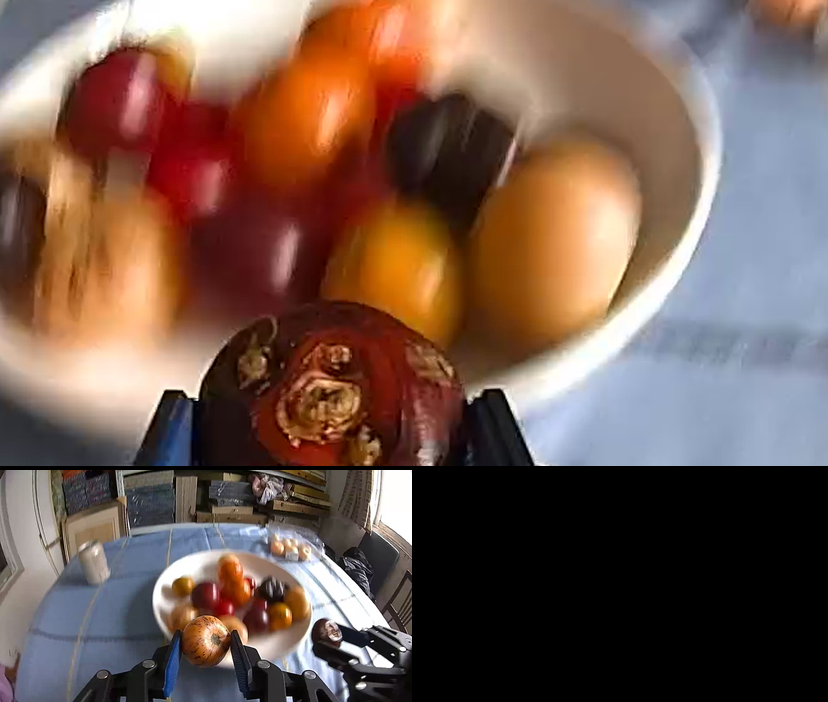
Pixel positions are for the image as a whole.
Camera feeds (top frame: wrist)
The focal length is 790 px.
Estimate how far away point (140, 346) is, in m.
0.218
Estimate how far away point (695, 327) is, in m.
0.211
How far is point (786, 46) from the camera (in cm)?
31.3
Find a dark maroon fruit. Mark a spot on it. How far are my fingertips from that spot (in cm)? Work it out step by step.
Where the fingertips would meet: at (337, 435), depth ≈ 12.9 cm
Dark maroon fruit: at (328, 449), depth ≈ 10.7 cm
Ahead = object depth - fingertip depth = 10.7 - 12.9 = -2.2 cm
Right of the fingertips ≈ -0.1 cm
Down from the fingertips ≈ -0.4 cm
Distance = √(ahead² + right² + down²) = √((-2.2)² + (-0.1)² + (-0.4)²) = 2.2 cm
